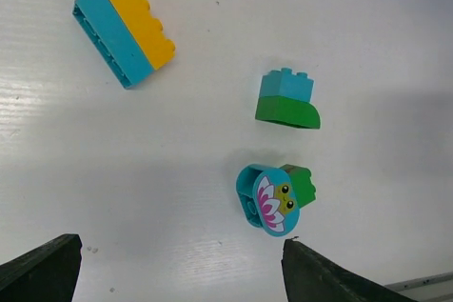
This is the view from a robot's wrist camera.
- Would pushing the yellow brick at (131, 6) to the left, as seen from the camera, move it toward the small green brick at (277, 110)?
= no
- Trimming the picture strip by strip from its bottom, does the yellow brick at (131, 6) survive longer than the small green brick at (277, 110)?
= yes
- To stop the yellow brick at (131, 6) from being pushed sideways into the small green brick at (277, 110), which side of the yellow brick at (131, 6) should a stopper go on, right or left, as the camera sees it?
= right
